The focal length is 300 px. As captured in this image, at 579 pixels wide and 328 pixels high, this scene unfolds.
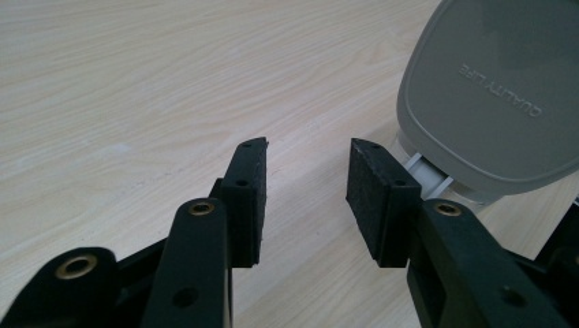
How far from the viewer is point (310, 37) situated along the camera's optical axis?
0.383 m

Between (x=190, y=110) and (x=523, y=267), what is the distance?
27.3 centimetres

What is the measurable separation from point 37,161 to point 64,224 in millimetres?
67

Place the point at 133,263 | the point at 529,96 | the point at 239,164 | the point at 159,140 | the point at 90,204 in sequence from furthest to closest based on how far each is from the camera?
the point at 159,140 > the point at 90,204 > the point at 529,96 > the point at 239,164 > the point at 133,263

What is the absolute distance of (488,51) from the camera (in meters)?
0.116

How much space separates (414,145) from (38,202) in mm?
257

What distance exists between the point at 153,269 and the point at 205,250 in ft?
0.064

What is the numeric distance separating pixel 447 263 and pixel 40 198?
0.871ft

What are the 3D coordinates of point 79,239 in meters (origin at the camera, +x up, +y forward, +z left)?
(-0.052, 0.201, 0.144)

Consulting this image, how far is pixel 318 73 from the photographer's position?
0.339 meters

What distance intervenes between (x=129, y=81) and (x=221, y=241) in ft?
0.969

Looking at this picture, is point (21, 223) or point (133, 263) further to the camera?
point (21, 223)

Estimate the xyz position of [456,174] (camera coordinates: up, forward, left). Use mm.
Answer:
(-5, 144, -82)

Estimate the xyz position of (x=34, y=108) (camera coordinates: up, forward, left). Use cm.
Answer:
(5.0, 26.5, 22.9)

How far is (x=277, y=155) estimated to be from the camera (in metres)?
0.263

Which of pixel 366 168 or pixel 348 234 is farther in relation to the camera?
pixel 348 234

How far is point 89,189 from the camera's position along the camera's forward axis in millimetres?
224

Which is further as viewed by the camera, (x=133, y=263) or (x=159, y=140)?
(x=159, y=140)

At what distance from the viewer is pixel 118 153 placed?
246 millimetres

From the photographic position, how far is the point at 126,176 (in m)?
0.234

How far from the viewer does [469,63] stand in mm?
122

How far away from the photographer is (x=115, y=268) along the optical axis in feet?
0.198

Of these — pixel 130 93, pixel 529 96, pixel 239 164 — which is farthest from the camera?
pixel 130 93
